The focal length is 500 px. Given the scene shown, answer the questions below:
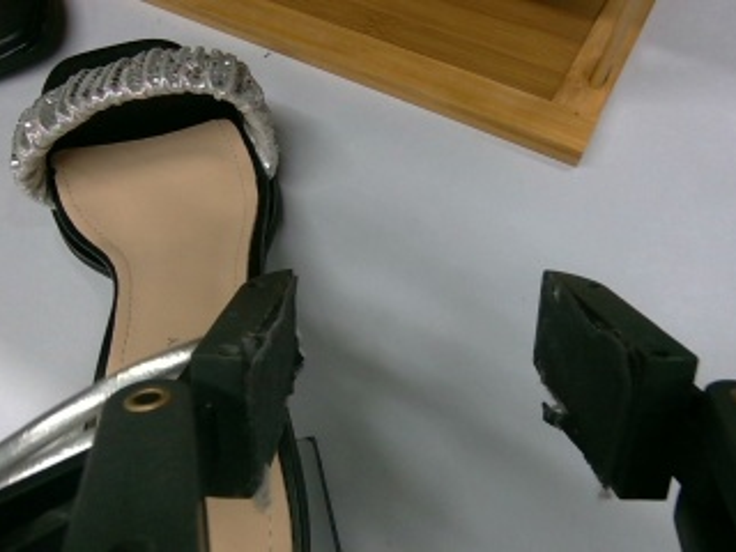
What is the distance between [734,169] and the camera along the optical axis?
0.200 meters

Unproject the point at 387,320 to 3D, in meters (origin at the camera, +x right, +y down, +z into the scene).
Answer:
(0.007, 0.016, 0.182)

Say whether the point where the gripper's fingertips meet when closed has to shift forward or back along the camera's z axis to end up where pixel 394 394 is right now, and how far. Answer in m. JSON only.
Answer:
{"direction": "forward", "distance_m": 0.059}

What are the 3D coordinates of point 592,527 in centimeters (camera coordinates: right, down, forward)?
(6.8, 7.7, 15.1)

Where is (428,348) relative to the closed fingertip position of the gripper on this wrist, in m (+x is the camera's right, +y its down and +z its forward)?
(0.011, 0.019, 0.065)

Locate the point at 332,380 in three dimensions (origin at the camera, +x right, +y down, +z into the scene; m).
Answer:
(-0.012, 0.036, 0.174)

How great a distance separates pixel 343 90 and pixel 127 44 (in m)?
0.096

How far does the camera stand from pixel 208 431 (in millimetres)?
71

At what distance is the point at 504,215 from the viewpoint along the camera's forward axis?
0.648ft

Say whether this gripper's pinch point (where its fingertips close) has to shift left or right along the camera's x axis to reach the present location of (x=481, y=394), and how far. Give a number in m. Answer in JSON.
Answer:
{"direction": "right", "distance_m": 0.028}

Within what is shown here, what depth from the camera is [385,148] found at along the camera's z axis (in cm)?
21.5

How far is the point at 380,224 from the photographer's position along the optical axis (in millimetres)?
199

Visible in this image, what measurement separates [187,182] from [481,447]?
14.5cm

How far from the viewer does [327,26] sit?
23.5 centimetres

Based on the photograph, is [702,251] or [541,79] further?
[541,79]

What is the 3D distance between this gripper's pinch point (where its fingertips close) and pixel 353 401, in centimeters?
7.1

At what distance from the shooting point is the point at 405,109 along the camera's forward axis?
0.733 feet

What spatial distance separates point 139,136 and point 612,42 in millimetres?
192

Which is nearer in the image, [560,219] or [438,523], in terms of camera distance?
[438,523]

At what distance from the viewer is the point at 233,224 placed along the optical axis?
17.8 cm

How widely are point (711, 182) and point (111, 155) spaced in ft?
0.797

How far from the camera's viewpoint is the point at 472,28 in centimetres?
23.6

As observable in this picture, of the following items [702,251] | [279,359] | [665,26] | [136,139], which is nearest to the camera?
[279,359]

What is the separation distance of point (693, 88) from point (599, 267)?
0.104 m

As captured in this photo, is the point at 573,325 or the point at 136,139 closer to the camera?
the point at 573,325

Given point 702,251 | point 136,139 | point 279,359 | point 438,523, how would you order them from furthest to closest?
point 136,139 > point 702,251 > point 438,523 > point 279,359
